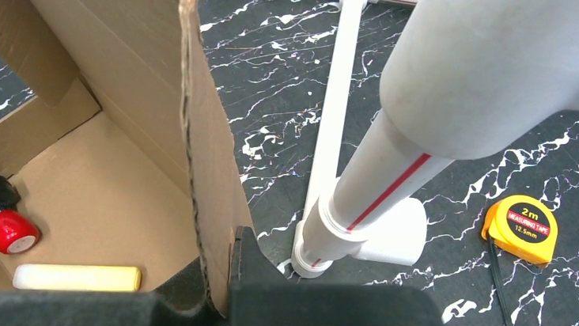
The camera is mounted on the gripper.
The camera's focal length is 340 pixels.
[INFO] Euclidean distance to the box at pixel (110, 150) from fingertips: 0.278 meters
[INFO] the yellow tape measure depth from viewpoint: 0.321 meters
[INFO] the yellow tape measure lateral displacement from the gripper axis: 0.263 meters to the right
